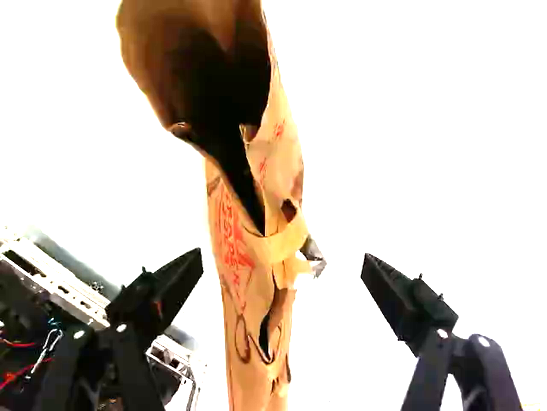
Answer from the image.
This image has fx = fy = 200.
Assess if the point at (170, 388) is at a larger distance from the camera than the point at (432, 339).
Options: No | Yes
Yes
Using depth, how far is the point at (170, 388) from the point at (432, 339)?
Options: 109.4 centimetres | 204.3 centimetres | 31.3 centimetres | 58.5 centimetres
58.5 centimetres
